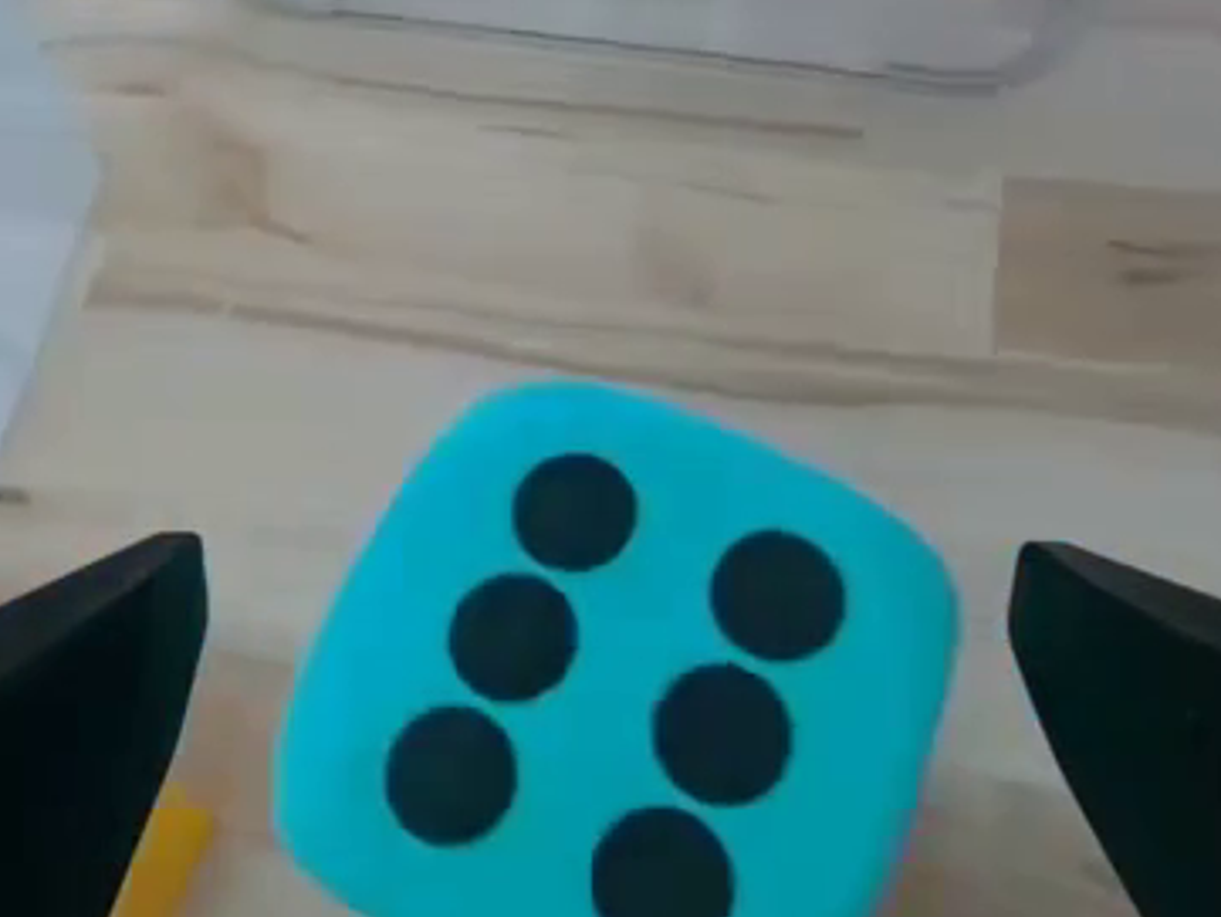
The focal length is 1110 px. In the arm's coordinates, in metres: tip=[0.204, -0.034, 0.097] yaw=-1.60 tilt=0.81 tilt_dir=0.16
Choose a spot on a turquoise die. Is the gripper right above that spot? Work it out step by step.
Turquoise die: pixel (613, 722)
Going straight down, the gripper lands at: (644, 650)
Error right in the image ≈ -0.005 m
Error up in the image ≈ -0.009 m
Image right, in the arm's axes = (cos(yaw), sin(yaw)) = (cos(-1.60), sin(-1.60)) = (-0.029, -1.000)
Image up, in the arm's axes = (-sin(yaw), cos(yaw)) = (1.000, -0.029)
Move = error right · image right + error up · image up = -0.005 · (-0.029, -1.000) + (-0.009) · (1.000, -0.029) = (-0.009, 0.005) m
Goal = tip + move = (0.204, -0.034) + (-0.009, 0.005) = (0.195, -0.029) m
Distance to move = √((-0.009)² + 0.005²) = 0.010 m
Lined up (within 0.02 m)? 0.010 < 0.02, so yes
